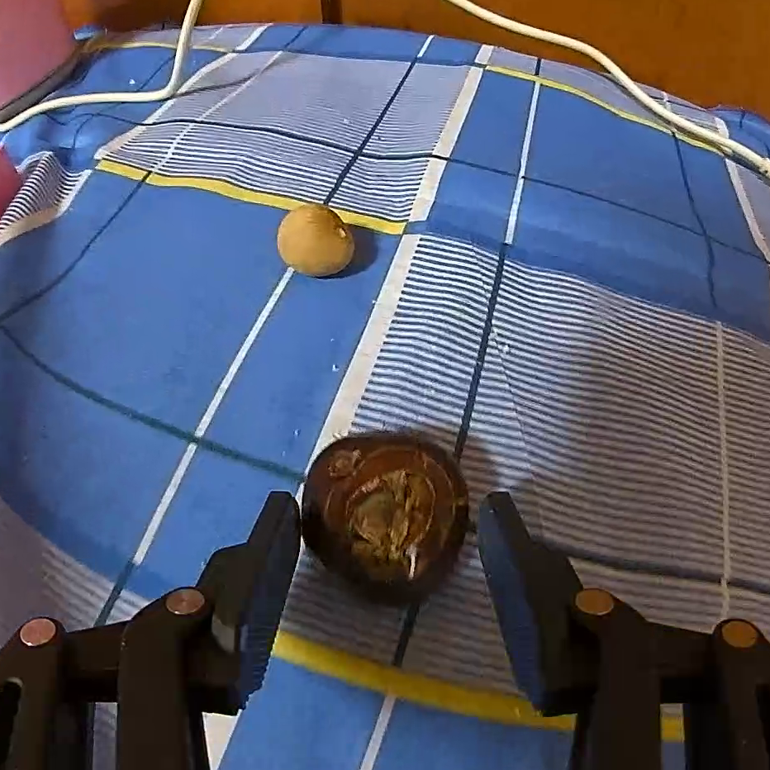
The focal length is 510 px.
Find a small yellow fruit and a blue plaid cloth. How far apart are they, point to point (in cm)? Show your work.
Small yellow fruit: at (314, 240), depth ≈ 17.1 cm
Blue plaid cloth: at (754, 412), depth ≈ 15.5 cm
Difference across the image ≈ 17.5 cm
Depth difference = 17.1 - 15.5 = 1.6 cm
Distance = √(difference across the image² + depth difference²) = √(17.5² + 1.6²) = 17.6 cm
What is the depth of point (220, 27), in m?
0.332
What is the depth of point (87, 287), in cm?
17.9
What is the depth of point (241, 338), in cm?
16.9
